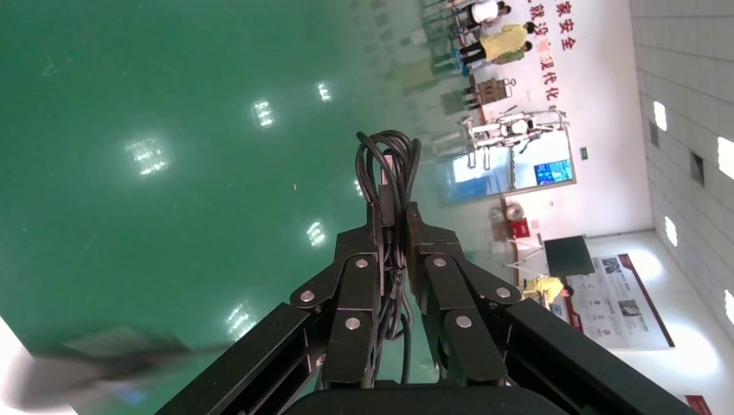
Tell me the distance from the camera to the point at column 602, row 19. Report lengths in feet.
~23.3 ft
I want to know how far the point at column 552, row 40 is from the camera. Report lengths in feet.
~24.3 ft
